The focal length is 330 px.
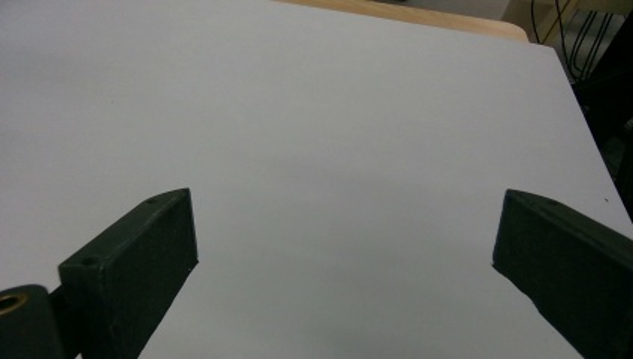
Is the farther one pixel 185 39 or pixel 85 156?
pixel 185 39

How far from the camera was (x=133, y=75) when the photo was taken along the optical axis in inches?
10.68

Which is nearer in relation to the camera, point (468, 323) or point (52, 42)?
point (468, 323)

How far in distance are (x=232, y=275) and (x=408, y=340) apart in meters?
0.090

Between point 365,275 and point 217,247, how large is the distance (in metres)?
0.080

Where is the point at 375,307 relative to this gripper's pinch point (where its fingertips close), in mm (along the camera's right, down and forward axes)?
(20, 53, 45)

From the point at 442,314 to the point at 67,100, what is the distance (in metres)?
0.295

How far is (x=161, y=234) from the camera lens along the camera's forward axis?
0.075m

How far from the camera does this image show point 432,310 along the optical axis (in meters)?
0.157

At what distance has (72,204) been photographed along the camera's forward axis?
0.610ft

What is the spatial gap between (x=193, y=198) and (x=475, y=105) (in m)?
0.232

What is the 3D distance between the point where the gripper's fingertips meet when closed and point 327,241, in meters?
0.072

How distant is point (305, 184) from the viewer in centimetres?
20.5

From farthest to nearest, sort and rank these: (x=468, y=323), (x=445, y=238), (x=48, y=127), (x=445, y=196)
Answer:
1. (x=48, y=127)
2. (x=445, y=196)
3. (x=445, y=238)
4. (x=468, y=323)

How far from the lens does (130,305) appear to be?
64 mm

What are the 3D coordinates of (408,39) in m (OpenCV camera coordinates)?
(0.097, -0.147, 0.337)

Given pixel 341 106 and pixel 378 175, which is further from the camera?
pixel 341 106

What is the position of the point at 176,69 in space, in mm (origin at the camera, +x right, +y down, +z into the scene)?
(-120, -96, 280)

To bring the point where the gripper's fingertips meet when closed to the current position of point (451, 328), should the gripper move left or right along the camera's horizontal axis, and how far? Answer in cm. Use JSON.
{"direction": "right", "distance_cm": 5.5}

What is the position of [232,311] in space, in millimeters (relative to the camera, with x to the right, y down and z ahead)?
(-39, 62, 152)

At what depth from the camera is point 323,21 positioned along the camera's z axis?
0.352m

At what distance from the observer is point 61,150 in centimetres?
21.3

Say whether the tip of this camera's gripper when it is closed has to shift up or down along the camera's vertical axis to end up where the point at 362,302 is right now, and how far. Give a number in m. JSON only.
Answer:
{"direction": "down", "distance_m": 0.052}

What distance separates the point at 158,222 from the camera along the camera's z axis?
74 mm

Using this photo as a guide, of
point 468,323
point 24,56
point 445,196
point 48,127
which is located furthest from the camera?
point 24,56

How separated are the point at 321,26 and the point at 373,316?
299mm

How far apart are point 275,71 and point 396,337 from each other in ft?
0.751
